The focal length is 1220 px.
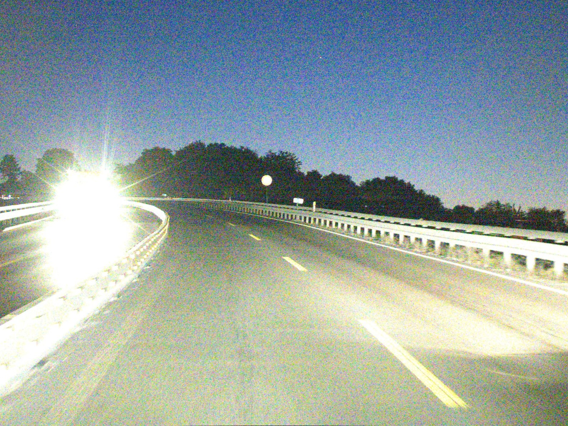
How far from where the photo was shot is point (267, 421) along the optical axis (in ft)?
26.9

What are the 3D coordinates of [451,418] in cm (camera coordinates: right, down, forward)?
(116, 141, 843)

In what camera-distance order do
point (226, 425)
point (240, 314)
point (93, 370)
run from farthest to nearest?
point (240, 314) → point (93, 370) → point (226, 425)

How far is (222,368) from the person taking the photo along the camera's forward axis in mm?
10755

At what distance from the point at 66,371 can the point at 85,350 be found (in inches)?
56.6

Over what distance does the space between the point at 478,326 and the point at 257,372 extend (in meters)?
4.72

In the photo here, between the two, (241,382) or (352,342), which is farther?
(352,342)

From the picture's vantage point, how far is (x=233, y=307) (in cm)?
1639

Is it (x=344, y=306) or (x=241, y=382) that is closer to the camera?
(x=241, y=382)

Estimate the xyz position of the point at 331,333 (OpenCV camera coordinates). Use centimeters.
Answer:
(52, 133, 1346)

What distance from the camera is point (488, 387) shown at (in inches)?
388

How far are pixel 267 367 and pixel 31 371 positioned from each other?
7.15 feet

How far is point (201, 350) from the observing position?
1188 centimetres

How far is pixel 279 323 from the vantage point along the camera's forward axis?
14508 millimetres

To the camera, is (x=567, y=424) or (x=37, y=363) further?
(x=37, y=363)

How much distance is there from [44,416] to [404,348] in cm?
487

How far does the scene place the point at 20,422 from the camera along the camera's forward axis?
8.18 meters

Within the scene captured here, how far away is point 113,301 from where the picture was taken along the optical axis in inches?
638

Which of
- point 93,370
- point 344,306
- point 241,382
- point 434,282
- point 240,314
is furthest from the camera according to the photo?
point 434,282

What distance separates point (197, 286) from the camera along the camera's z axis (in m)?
20.2

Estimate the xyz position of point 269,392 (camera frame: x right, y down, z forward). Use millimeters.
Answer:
(-112, 1380, 9413)

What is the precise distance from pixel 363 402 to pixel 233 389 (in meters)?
1.17

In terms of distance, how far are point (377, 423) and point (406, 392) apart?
138cm
